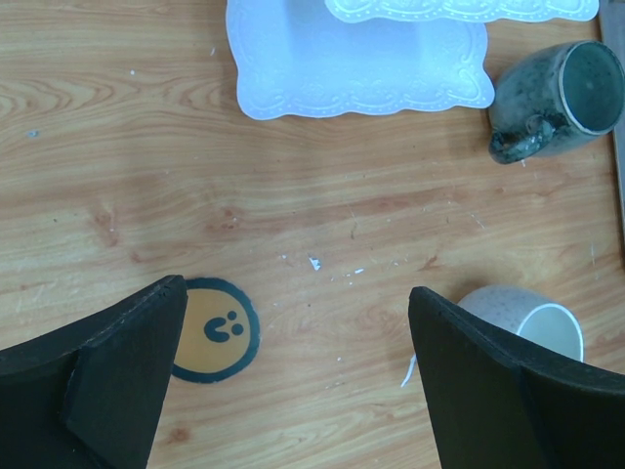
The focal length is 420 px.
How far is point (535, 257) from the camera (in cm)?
44.1
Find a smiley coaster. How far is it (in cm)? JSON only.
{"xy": [220, 327], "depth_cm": 33.5}
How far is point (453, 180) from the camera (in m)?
0.408
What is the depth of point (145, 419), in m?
0.112
